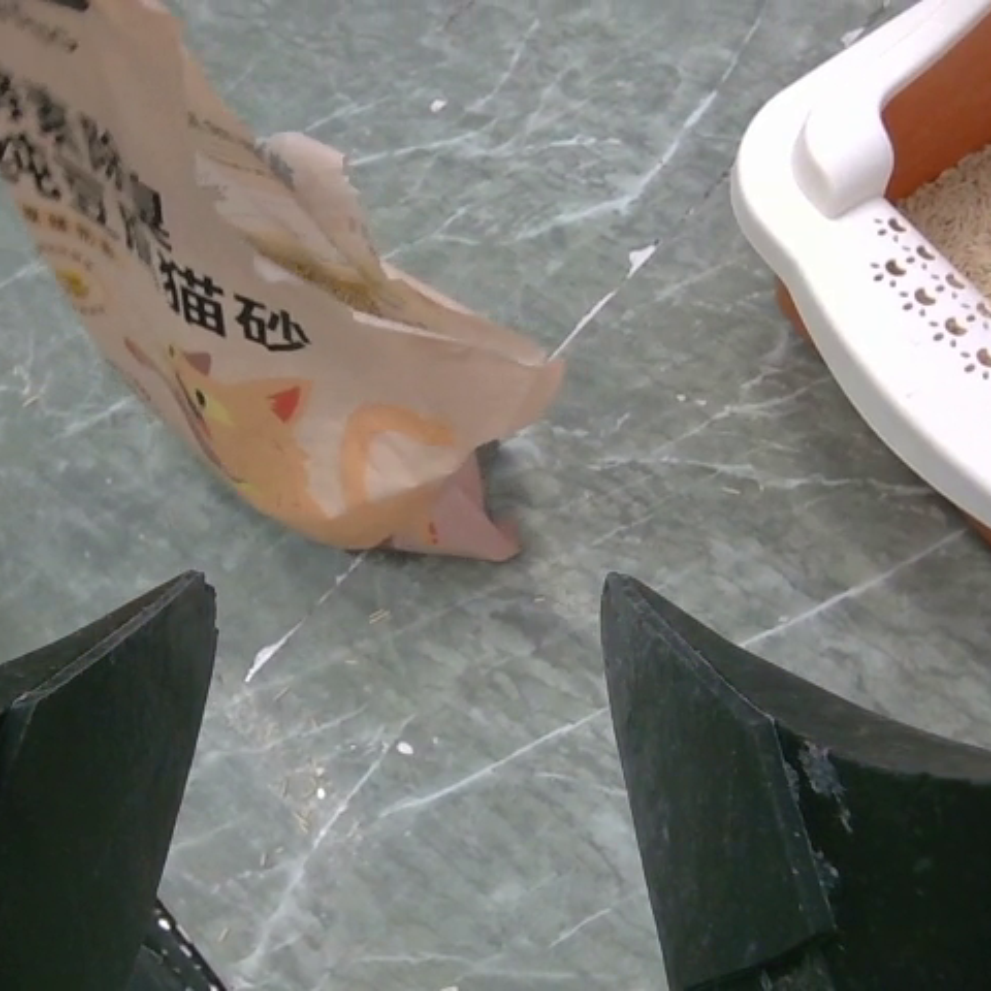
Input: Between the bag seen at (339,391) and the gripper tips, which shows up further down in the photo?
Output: the gripper tips
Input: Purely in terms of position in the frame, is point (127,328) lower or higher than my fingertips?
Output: higher
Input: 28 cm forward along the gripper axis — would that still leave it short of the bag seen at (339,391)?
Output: no
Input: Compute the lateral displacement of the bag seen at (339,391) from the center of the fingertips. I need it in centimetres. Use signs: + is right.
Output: -2.9
